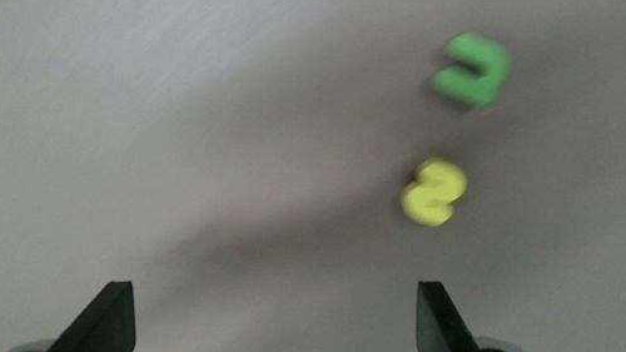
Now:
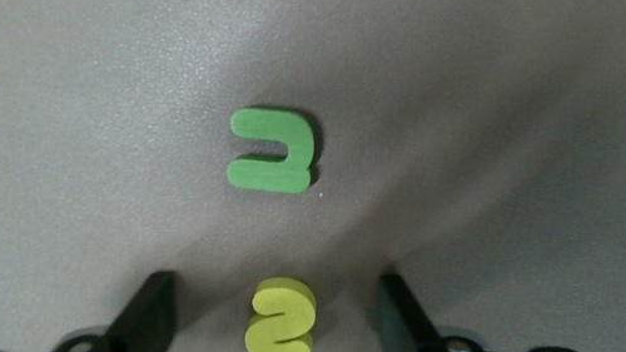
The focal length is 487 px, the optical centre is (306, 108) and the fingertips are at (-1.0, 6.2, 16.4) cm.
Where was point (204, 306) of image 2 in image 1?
[377, 167]
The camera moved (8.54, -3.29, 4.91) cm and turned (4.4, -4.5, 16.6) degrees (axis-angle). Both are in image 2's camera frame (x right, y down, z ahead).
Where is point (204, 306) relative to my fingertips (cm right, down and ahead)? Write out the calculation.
Same point in image 1: (377, 167)
Lens distortion: small
Corrected for the turn = (377, 167) rotated by (-4.4, 4.5, -16.6) degrees = (437, 177)
Disparity in x = 437 - 204 = 233 px
Pixels from centre = 437 - 306 = 131 px
Depth = (focal length * move right - pixels from centre * move ahead) / disparity = (487 * 8.54 - 131 * 4.91) / 233 = (4158.98 - 643.21) / 233 = 3515.77 / 233 = 15.1 cm
Right of the camera = (x - centre x) * depth / focal length = (204 - 306) * 15.1 / 487 = -3.2 cm
Down from the camera = (y - centre y) * depth / focal length = (306 - 108) * 15.1 / 487 = 6.1 cm
Offset = (right, down, depth) - fingertips = (-3.2, 6.1, 15.1) - (-1.0, 6.2, 16.4) = (-2.2, -0.1, -1.3) cm
Would closing now pinch that exact spot? maybe
